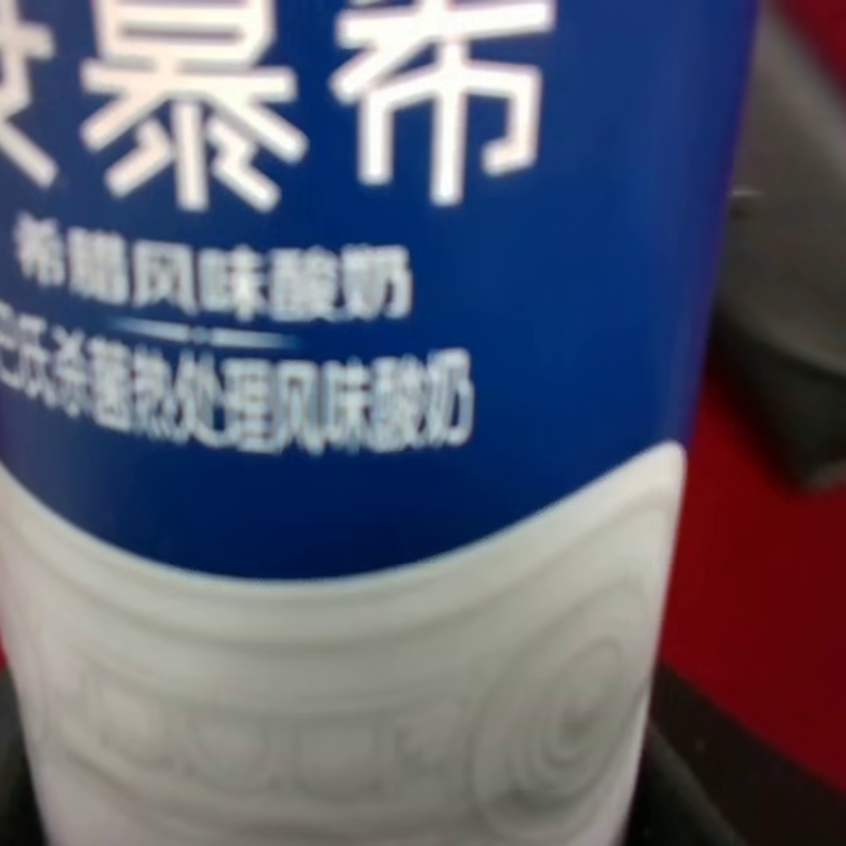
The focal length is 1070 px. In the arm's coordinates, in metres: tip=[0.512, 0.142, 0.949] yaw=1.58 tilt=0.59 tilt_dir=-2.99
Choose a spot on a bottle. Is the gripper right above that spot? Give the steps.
Bottle: pixel (326, 289)
Where the gripper would land: (320, 675)
Offset right in the image ≈ 0.006 m
Offset up in the image ≈ 0.023 m
Image right, in the arm's axes = (cos(yaw), sin(yaw)) = (cos(1.58), sin(1.58)) = (-0.009, 1.000)
Image up, in the arm's axes = (-sin(yaw), cos(yaw)) = (-1.000, -0.009)
Move = offset right × image right + offset up × image up = 0.006 × (-0.009, 1.000) + 0.023 × (-1.000, -0.009) = (-0.023, 0.006) m
New position = tip + move = (0.512, 0.142) + (-0.023, 0.006) = (0.489, 0.148) m
Distance to move = √((-0.023)² + 0.006²) = 0.024 m
Lined up (within 0.02 m)? 0.024 ≥ 0.02, so no
